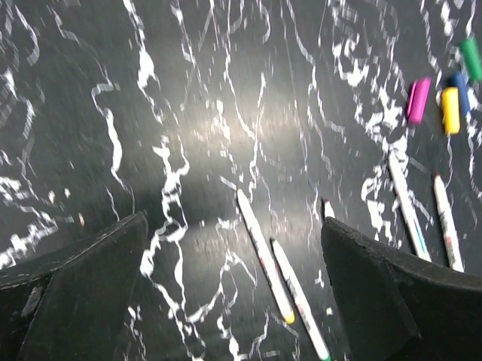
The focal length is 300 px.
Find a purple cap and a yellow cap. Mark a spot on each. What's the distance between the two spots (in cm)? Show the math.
Purple cap: pixel (417, 101), depth: about 28.1 cm
Yellow cap: pixel (450, 93), depth: about 28.7 cm
Difference across the image: about 3.8 cm
Depth difference = 28.7 - 28.1 = 0.6 cm
Total distance = sqrt(difference across the image^2 + depth difference^2) = sqrt(3.8^2 + 0.6^2) = 3.8 cm
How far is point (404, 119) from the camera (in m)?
0.289
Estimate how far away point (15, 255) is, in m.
0.228
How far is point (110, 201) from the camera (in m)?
0.240
